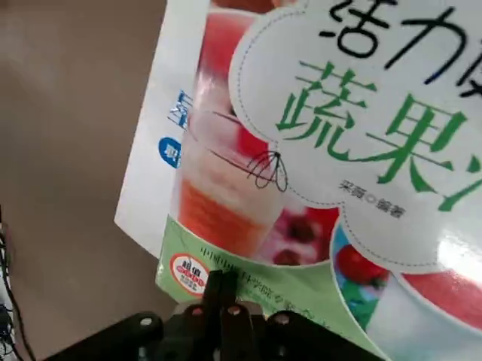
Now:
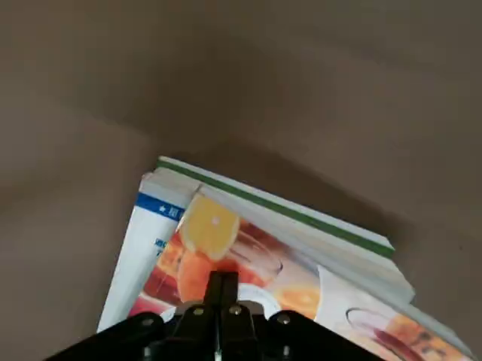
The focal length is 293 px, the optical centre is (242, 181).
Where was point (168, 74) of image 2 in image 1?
out of view
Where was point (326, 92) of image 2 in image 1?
out of view
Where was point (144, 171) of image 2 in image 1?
out of view
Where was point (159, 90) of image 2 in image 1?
out of view
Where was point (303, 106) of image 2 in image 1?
out of view
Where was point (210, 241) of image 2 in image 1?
out of view
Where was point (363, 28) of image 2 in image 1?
out of view
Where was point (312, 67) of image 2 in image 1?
out of view
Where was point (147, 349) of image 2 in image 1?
on the gripper
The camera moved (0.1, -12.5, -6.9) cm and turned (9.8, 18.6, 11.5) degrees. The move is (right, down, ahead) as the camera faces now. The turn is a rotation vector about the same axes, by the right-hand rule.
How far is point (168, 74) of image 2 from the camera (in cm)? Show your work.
Match in image 1: out of view, so can't triangulate
Depth by eye ~ 19.4 cm
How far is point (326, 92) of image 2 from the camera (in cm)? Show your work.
Match in image 1: out of view, so can't triangulate
Depth by eye ~ 18.7 cm
